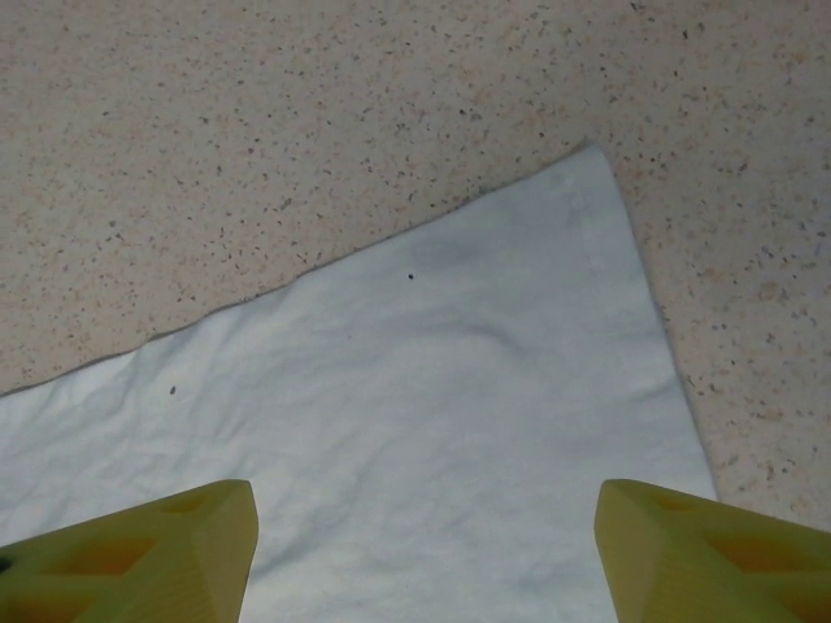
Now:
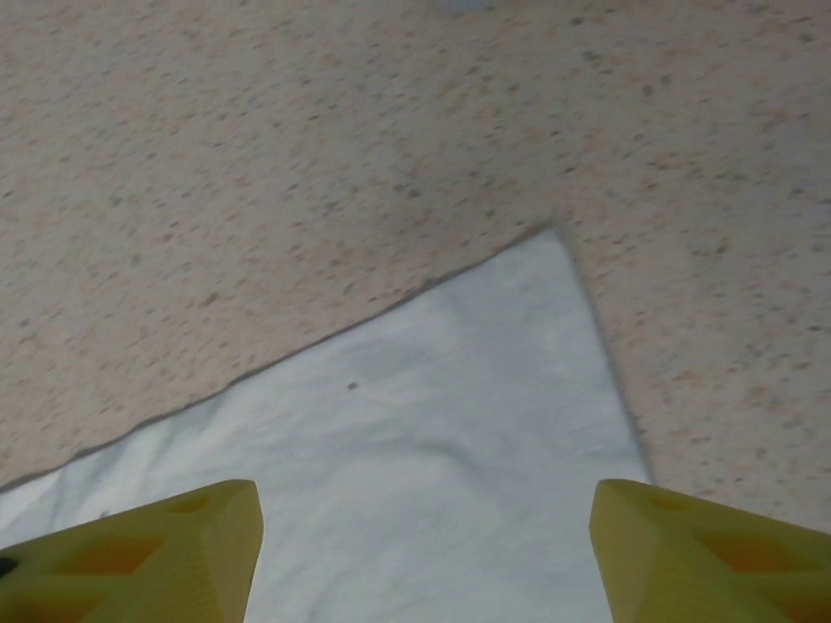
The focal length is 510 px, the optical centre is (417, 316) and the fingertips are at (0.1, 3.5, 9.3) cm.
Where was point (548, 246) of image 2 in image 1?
[593, 159]
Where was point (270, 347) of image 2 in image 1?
[338, 244]
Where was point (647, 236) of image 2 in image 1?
[679, 155]
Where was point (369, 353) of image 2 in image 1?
[427, 249]
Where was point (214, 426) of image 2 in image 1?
[282, 311]
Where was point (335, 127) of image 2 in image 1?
[408, 61]
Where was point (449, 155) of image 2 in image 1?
[508, 85]
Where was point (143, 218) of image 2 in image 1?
[228, 135]
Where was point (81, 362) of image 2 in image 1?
[161, 258]
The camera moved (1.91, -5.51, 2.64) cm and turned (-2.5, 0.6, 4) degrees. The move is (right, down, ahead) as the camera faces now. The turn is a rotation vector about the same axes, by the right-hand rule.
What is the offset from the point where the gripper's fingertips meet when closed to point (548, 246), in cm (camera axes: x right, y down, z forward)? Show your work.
In image 1: (593, 159)
Lens distortion: small
Corrected for the turn = (593, 159) rotated by (2.5, -0.6, -4) degrees = (577, 123)
Disparity in y = 123 − 246 = -123 px
Pixels from centre = 123 − 316 = -193 px
Depth = (focal length × move down − pixels from centre × move ahead) ÷ disparity = (510 × (-5.51) − (-193) × 2.64) ÷ (-123) = (-2810.1 − (-509.52)) ÷ (-123) = -2300.58 ÷ (-123) = 18.7 cm
Right of the camera = (x − centre x) × depth ÷ focal length = (548 − 417) × 18.7 ÷ 510 = 4.8 cm
Down from the camera = (y − centre y) × depth ÷ focal length = (246 − 316) × 18.7 ÷ 510 = -2.6 cm
Offset = (right, down, depth) − fingertips = (4.8, -2.6, 18.7) − (0.1, 3.5, 9.3) = (4.7, -6.1, 9.4) cm
Between the fingers? no
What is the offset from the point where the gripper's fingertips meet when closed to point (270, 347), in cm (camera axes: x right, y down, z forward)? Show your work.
In image 1: (338, 244)
Lens distortion: small
Corrected for the turn = (338, 244) rotated by (2.5, -0.6, -4) degrees = (326, 227)
Disparity in y = 227 − 347 = -120 px
Pixels from centre = 227 − 316 = -89 px
Depth = (focal length × move down − pixels from centre × move ahead) ÷ disparity = (510 × (-5.51) − (-89) × 2.64) ÷ (-120) = (-2810.1 − (-234.96)) ÷ (-120) = -2575.14 ÷ (-120) = 21.5 cm
Right of the camera = (x − centre x) × depth ÷ focal length = (270 − 417) × 21.5 ÷ 510 = -6.2 cm
Down from the camera = (y − centre y) × depth ÷ focal length = (347 − 316) × 21.5 ÷ 510 = 1.3 cm
Offset = (right, down, depth) − fingertips = (-6.2, 1.3, 21.5) − (0.1, 3.5, 9.3) = (-6.3, -2.2, 12.2) cm
Between the fingers? no
